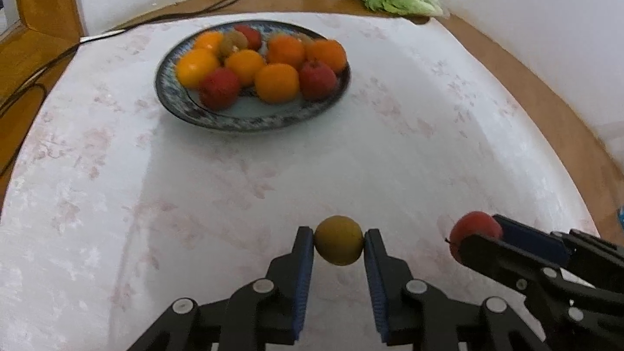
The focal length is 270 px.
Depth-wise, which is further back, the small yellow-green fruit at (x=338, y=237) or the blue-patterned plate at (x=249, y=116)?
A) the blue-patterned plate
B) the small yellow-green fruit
A
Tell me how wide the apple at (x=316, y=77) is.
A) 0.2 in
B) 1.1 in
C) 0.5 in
B
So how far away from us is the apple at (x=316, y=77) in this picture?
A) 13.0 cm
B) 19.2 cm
B
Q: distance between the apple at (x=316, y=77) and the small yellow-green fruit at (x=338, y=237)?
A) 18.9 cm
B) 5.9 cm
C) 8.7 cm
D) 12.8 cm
D
